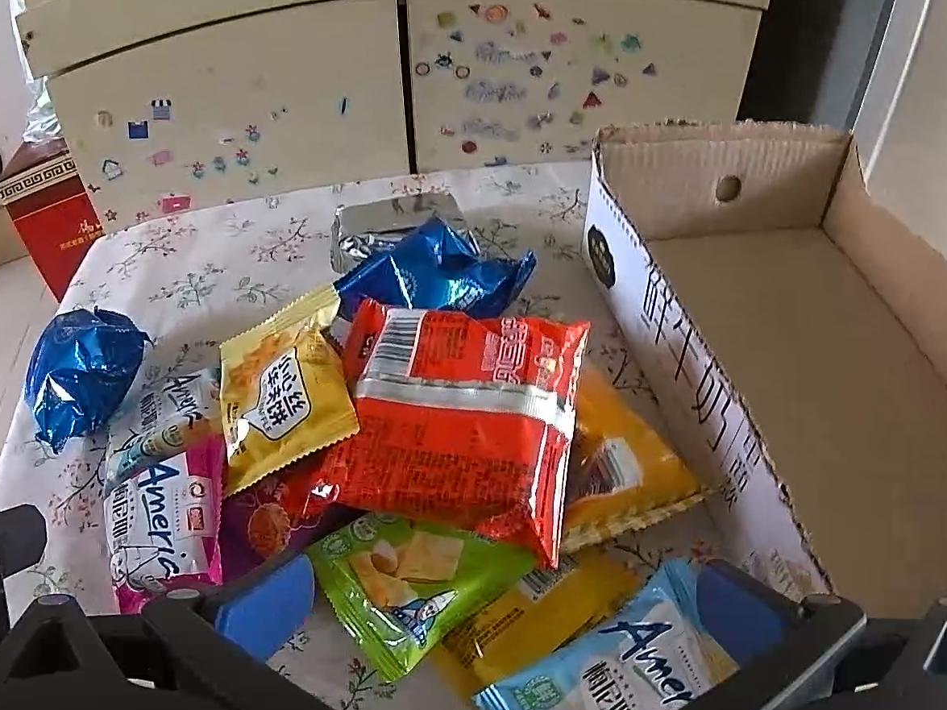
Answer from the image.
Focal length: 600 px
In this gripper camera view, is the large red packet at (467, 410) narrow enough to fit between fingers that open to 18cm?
yes
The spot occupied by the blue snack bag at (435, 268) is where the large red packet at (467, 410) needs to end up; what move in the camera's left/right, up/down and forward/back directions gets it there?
2.0cm left, 6.9cm up, 7.5cm forward
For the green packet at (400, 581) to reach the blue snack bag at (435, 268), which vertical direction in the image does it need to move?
up
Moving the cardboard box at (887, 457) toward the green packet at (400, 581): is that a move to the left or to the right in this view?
left
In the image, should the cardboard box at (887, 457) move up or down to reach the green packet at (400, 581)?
down
